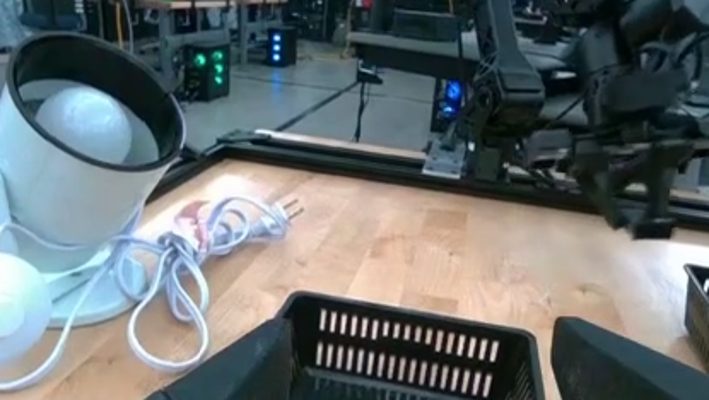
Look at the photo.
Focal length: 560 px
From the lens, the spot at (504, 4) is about 69.4 cm away.
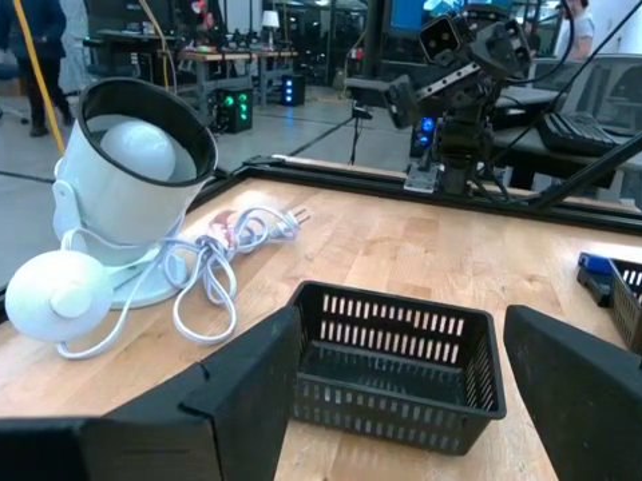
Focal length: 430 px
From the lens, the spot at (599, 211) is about 70.0 cm away.
